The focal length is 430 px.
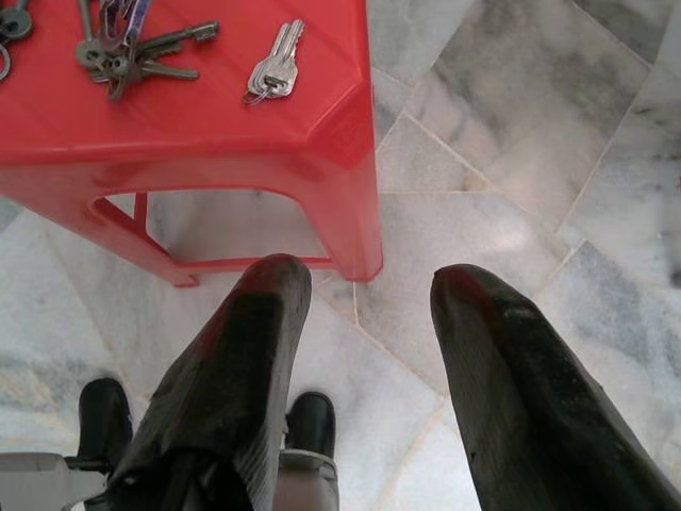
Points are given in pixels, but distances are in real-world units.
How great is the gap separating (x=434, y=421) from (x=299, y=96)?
0.537m

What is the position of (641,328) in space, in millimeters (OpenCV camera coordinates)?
(454, 118, 651)

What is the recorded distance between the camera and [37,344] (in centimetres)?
65.5

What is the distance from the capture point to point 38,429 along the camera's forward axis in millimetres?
640

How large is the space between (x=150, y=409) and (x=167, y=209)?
2.186ft

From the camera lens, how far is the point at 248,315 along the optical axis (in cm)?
6.7

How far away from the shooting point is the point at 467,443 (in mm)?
78

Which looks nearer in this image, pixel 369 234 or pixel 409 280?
pixel 369 234

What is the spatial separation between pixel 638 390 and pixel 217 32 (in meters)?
0.724

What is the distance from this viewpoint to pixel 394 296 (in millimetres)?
655

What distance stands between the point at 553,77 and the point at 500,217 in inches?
10.14

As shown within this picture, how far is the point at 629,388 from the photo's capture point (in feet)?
2.095

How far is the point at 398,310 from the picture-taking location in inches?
25.69

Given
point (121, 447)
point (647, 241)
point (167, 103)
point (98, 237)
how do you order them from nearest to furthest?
point (167, 103) → point (98, 237) → point (121, 447) → point (647, 241)

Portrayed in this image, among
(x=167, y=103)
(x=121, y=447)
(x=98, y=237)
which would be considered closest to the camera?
(x=167, y=103)

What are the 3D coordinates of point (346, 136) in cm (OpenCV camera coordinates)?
(0.4, -6.8, 25.9)

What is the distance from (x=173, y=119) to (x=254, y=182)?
61 mm

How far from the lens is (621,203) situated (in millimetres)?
679

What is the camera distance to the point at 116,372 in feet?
2.122

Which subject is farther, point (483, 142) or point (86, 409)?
point (483, 142)

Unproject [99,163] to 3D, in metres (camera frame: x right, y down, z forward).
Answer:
(-0.137, -0.050, 0.245)

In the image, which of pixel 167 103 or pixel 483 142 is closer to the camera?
pixel 167 103

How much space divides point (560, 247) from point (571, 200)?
78 millimetres
